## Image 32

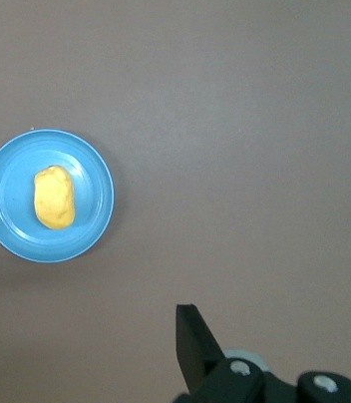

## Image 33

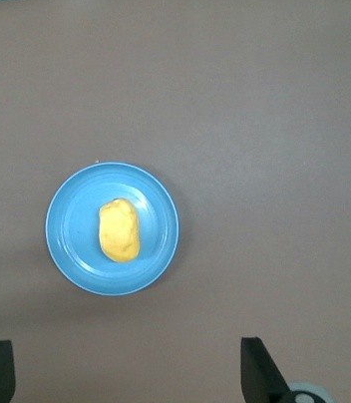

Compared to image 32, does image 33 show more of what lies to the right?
No

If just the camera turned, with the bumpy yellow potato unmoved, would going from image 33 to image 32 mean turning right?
Yes

